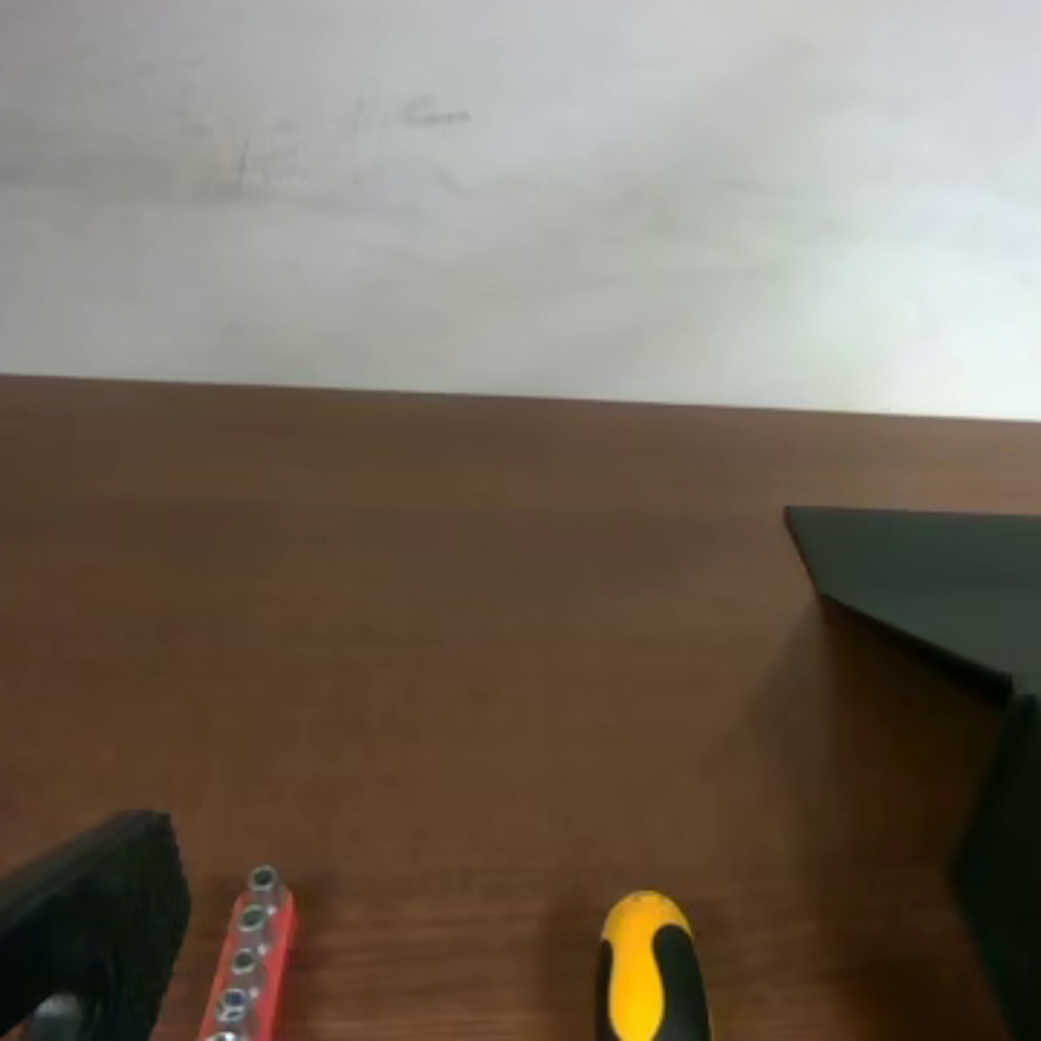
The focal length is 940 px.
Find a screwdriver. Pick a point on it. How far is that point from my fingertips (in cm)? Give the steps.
Where the fingertips would meet: pixel (625, 855), depth ≈ 9.5 cm
Screwdriver: pixel (646, 978), depth ≈ 23.7 cm
Forward = object depth - fingertip depth = 23.7 - 9.5 = 14.2 cm
Right of the fingertips ≈ 0.4 cm
Down from the fingertips ≈ 8.2 cm
Distance = √(forward² + right² + down²) = √(14.2² + 0.4² + 8.2²) = 16.4 cm
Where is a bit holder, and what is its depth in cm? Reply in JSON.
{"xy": [247, 964], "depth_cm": 24.6}
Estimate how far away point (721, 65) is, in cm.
53.9
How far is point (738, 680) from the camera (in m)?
0.395
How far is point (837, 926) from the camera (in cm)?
29.4
